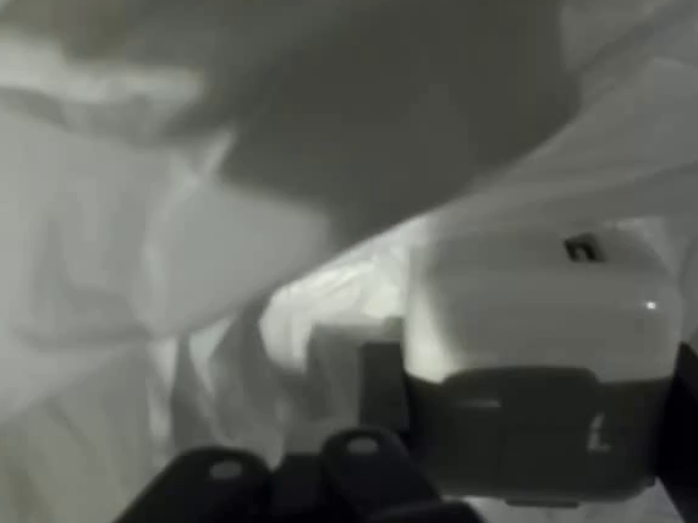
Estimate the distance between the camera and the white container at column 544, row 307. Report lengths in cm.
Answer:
14.3
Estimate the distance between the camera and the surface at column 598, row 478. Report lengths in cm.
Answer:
15.1
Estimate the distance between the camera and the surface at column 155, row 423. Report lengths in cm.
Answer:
19.5
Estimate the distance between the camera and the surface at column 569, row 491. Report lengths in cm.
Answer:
15.2
